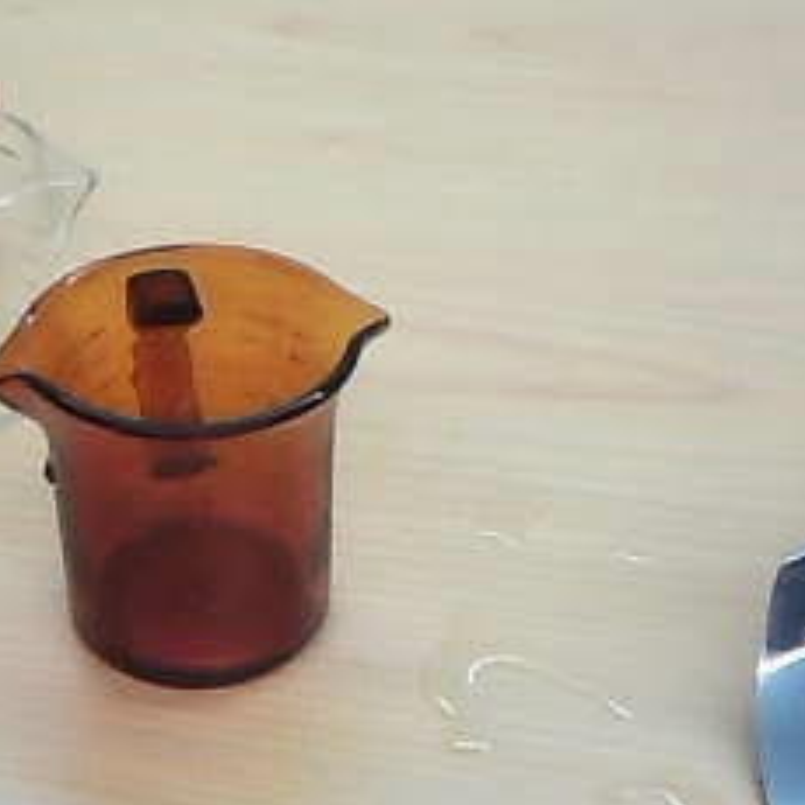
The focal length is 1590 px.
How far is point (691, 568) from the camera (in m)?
0.305
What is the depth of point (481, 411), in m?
0.349
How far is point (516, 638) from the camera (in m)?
0.292
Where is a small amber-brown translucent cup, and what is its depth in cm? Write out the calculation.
Location: (180, 369)
Edges: (116, 661), (204, 247)
Apparent span = sqrt((204 - 116)^2 + (661 - 247)^2) = 423 px
Physical span: about 7.6 cm
Distance from the camera = focal length * physical span / apparent span = 1590 * 7.6 / 423 = 28.6 cm
